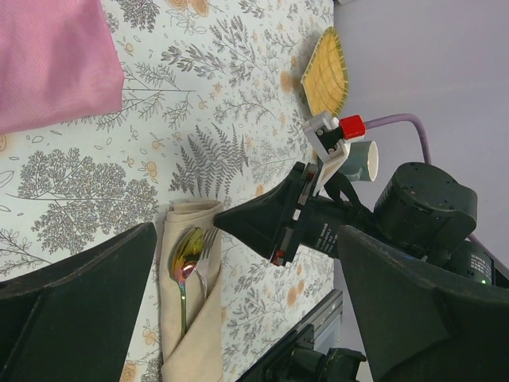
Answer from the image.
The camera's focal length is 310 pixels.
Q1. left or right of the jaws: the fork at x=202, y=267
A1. Left, no doubt.

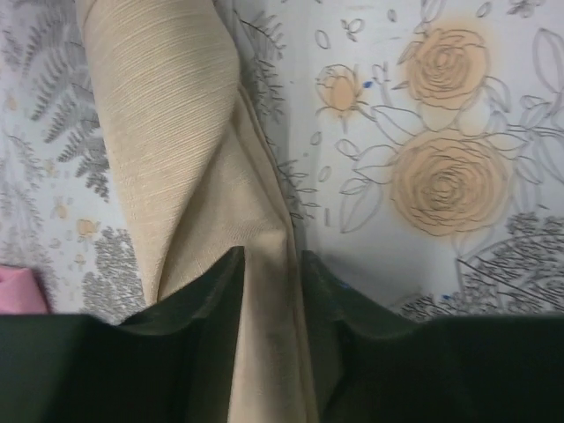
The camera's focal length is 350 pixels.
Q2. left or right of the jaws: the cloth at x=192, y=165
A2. Left, no doubt.

